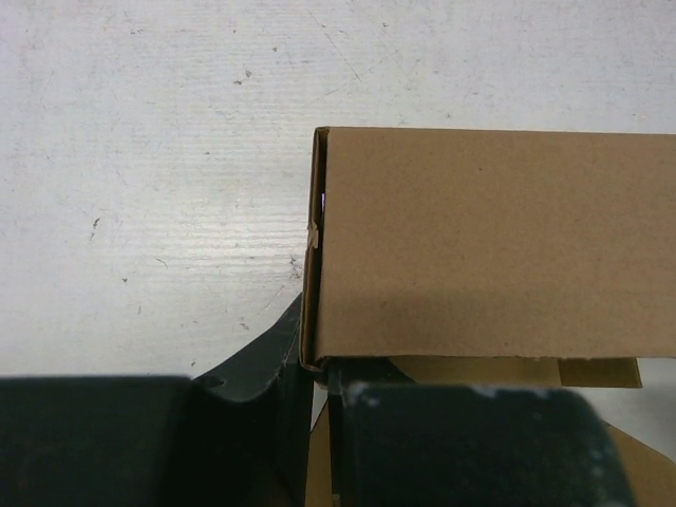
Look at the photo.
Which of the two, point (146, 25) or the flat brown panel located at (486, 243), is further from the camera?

point (146, 25)

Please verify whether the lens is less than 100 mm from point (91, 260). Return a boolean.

false

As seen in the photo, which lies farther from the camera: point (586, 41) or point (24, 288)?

point (586, 41)

